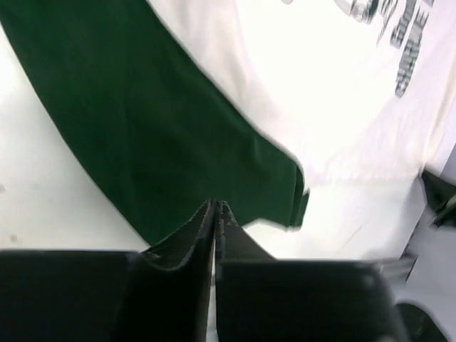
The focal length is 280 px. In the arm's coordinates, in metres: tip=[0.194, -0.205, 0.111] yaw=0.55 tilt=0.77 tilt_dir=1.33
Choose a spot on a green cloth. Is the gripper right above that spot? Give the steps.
Green cloth: at (151, 130)
Spot straight below the gripper: (152, 158)
Error right in the picture ≈ 0.001 m
Error up in the picture ≈ 0.023 m
Picture right, in the arm's axes = (cos(yaw), sin(yaw)) = (cos(0.55), sin(0.55)) = (0.853, 0.523)
Picture up, in the arm's axes = (-sin(yaw), cos(yaw)) = (-0.523, 0.853)
Move = error right × picture right + error up × picture up = 0.001 × (0.853, 0.523) + 0.023 × (-0.523, 0.853) = (-0.011, 0.020) m
New position = tip + move = (0.194, -0.205) + (-0.011, 0.020) = (0.183, -0.185) m
Distance to move = √((-0.011)² + 0.020²) = 0.023 m
Lined up (within 0.02 m)? 0.023 ≥ 0.02, so no
